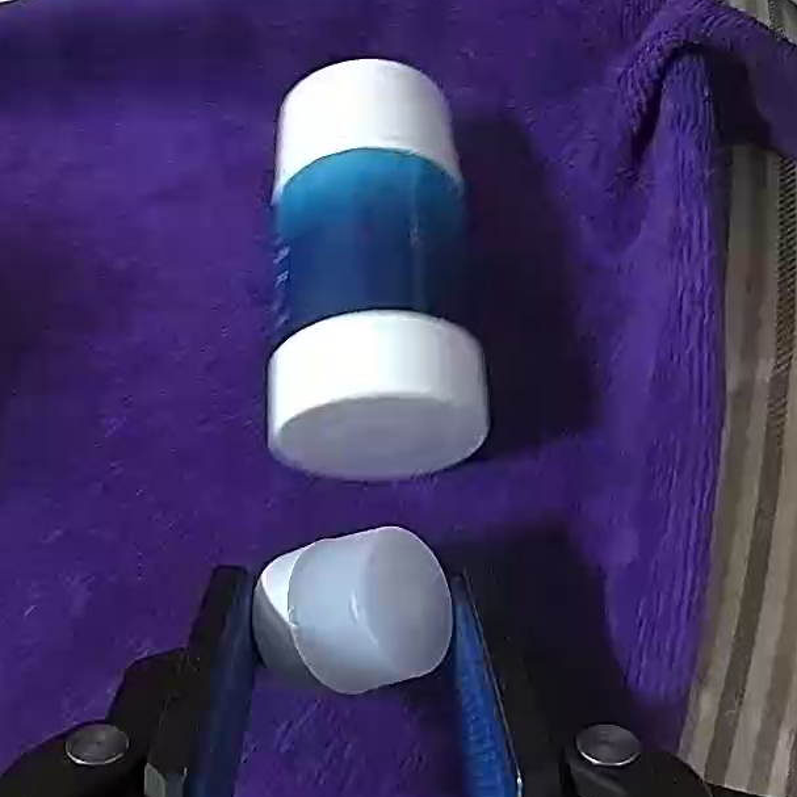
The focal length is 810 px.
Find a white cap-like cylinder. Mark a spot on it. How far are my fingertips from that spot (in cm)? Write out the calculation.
Where the fingertips would meet: pixel (359, 608), depth ≈ 12.9 cm
White cap-like cylinder: pixel (353, 105), depth ≈ 14.6 cm
Forward = object depth − fingertip depth = 14.6 − 12.9 = 1.7 cm
Right of the fingertips ≈ -0.1 cm
Down from the fingertips ≈ -8.9 cm
Straight-line distance = √(forward² + right² + down²) = √(1.7² + (-0.1)² + (-8.9)²) = 9.1 cm
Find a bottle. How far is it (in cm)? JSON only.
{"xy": [376, 360], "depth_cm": 12.1}
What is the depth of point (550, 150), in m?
0.167
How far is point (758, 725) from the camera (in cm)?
12.0
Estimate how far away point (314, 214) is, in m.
0.139
